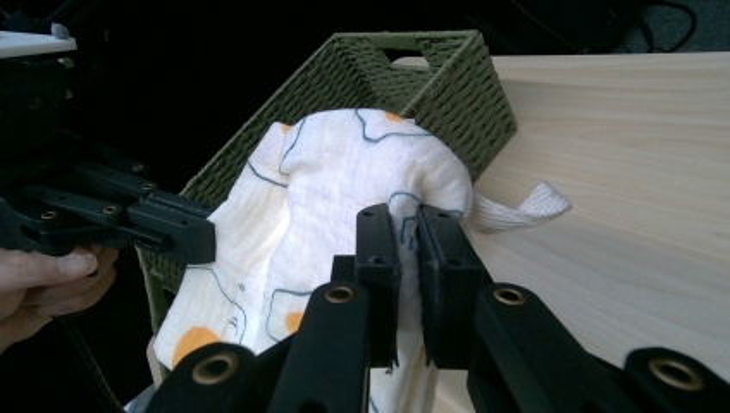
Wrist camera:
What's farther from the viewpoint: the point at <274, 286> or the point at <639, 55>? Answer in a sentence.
The point at <639, 55> is further away.
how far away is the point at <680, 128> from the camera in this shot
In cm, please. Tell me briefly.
Looks like 30.2cm.
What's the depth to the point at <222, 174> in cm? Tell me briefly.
Roughly 49.3cm.
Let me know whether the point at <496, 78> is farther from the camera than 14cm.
Yep
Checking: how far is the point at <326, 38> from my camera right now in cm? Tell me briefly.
Roughly 110.2cm.
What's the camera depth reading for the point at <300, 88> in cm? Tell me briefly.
Roughly 51.7cm.
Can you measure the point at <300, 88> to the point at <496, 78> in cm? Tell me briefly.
Estimated: 27.1cm.
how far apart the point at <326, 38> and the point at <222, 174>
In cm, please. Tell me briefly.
About 76.2cm apart.
